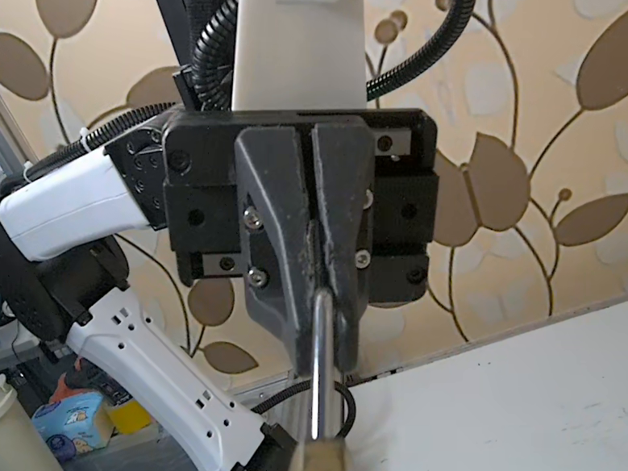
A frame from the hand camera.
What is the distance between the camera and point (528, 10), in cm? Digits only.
64.7
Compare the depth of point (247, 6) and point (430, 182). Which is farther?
point (430, 182)
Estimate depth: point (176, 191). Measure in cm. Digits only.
19.9
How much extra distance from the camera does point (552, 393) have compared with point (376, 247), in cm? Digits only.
41.2
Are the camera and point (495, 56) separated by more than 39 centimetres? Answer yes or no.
Yes
